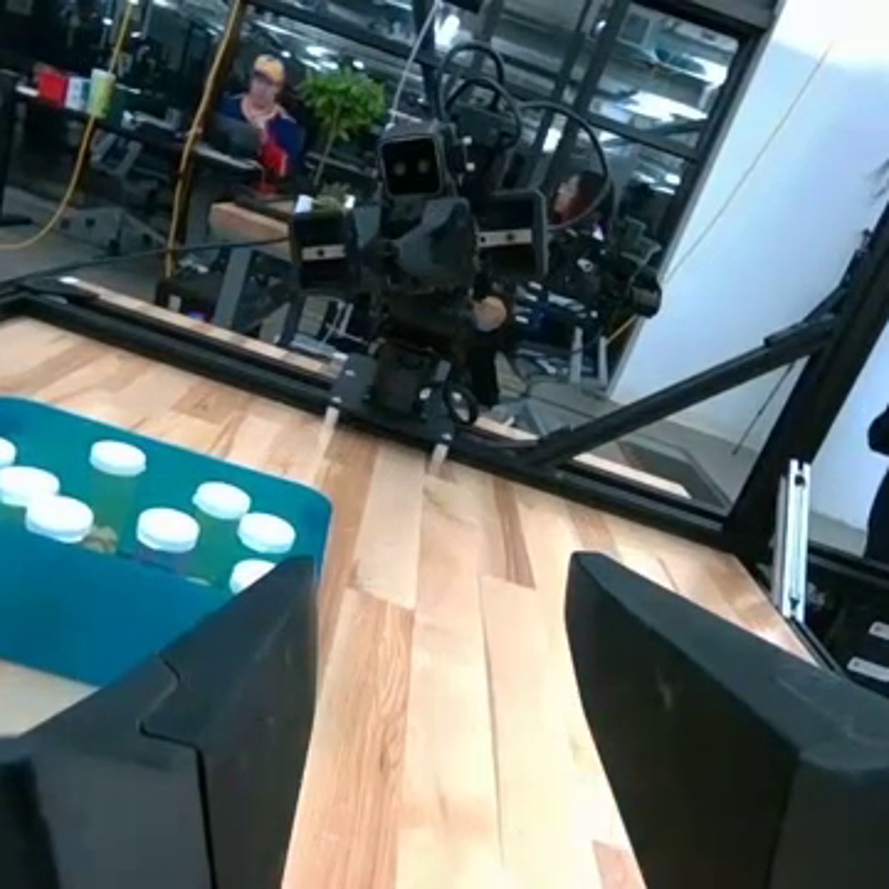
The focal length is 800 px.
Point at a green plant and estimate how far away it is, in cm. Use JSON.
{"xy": [342, 95], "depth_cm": 268.1}
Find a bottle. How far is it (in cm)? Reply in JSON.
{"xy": [221, 502], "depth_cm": 39.8}
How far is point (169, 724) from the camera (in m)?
0.062
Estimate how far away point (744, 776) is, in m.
0.064
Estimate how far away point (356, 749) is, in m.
0.361
